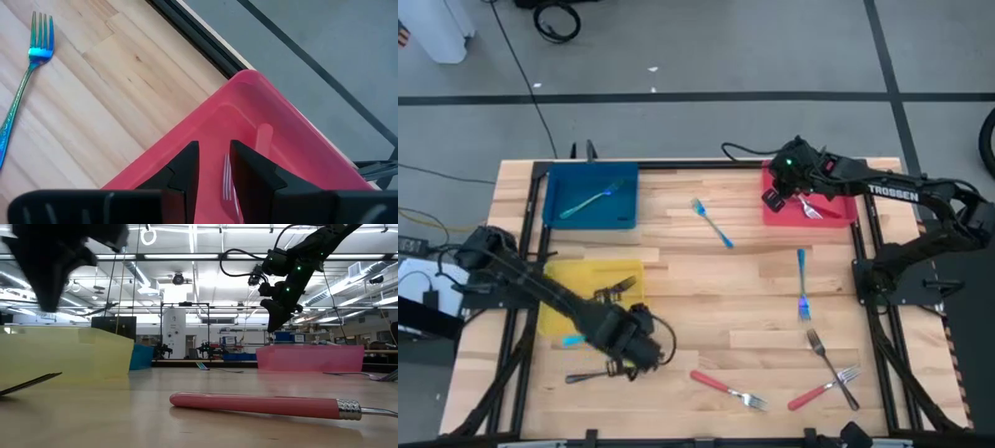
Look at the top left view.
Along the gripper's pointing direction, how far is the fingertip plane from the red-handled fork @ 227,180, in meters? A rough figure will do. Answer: Around 0.09 meters
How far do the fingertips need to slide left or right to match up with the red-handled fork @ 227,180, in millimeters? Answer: Right: 22 millimeters
